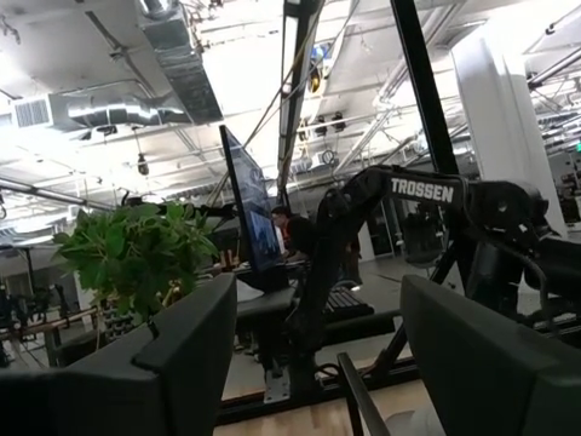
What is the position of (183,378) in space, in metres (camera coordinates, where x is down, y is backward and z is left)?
(0.027, -0.065, 0.018)

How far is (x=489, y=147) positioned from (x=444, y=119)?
10.651 ft

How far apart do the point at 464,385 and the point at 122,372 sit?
62 mm

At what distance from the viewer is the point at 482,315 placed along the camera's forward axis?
0.08 metres

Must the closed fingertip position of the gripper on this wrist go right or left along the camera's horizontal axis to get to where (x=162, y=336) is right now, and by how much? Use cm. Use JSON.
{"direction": "left", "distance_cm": 3.1}

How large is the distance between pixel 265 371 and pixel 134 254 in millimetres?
343

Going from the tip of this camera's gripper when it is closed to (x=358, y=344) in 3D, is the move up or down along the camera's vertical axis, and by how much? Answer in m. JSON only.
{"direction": "down", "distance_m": 0.225}

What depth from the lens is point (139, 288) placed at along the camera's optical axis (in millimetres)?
591

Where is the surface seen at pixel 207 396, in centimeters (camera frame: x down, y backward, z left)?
(3.6, -7.9, 1.7)

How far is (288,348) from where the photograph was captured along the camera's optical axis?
2.447ft

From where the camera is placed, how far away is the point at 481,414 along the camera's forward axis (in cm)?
7.1

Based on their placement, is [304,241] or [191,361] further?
[304,241]

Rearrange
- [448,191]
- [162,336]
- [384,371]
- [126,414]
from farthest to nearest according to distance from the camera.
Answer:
[384,371], [448,191], [162,336], [126,414]

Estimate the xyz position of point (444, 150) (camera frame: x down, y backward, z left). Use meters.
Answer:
(-0.121, -0.712, -0.278)

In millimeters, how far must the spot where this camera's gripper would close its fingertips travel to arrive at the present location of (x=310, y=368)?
661

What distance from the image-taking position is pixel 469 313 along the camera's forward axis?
7.9 cm

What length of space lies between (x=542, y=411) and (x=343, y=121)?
5060 mm

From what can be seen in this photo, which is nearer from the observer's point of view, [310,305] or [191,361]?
[191,361]

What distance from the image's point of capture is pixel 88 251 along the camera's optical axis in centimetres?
56.3

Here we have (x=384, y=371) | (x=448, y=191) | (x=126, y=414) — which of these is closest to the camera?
(x=126, y=414)

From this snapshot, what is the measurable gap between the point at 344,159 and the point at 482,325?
516.8 cm

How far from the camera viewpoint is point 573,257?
41.1 cm

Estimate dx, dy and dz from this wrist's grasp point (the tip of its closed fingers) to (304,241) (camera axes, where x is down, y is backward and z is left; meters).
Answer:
(0.020, -0.557, -0.015)

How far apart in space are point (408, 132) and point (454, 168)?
4485 millimetres

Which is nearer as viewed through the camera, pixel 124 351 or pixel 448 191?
pixel 124 351

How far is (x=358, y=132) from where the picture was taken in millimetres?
4996

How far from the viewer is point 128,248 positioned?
568mm
